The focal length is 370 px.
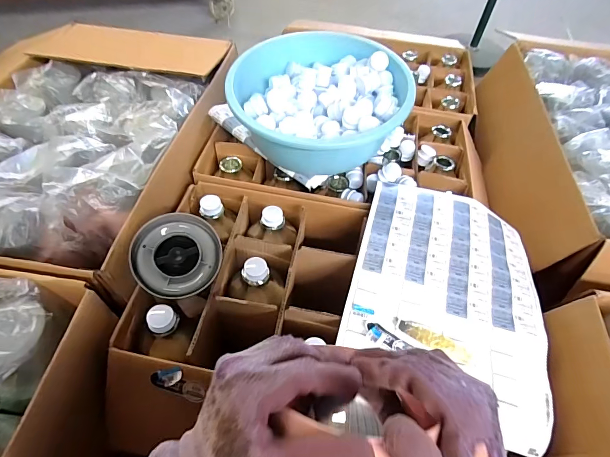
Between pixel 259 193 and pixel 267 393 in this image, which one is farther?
pixel 259 193

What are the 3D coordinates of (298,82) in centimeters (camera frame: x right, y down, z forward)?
(-1.3, -31.4, 79.4)

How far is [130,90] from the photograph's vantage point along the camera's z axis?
0.83 meters

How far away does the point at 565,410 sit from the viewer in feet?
1.76

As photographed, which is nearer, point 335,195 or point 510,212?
point 335,195

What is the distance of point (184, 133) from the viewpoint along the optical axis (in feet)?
2.46

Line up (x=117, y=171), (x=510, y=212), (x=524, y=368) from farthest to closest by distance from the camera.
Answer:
(x=510, y=212) → (x=117, y=171) → (x=524, y=368)

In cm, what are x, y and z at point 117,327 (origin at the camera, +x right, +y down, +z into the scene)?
(-27.8, 14.7, 54.8)

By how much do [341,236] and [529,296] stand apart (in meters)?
0.35

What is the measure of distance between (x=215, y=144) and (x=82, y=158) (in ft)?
0.89

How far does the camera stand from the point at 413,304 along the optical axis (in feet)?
1.96

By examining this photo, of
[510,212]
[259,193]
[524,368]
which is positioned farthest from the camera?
[510,212]

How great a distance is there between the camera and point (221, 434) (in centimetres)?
21.5

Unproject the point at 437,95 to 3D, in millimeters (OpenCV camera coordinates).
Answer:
(377, -379, 1051)

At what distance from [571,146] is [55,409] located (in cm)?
101.5

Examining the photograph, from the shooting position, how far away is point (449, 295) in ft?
2.00

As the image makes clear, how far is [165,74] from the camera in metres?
0.85

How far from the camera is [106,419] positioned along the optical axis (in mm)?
532

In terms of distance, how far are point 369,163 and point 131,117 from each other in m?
0.52

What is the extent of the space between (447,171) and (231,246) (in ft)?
1.65

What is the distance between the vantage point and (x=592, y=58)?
981 millimetres

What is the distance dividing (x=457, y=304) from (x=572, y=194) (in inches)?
13.66

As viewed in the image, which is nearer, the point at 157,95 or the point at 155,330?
the point at 155,330
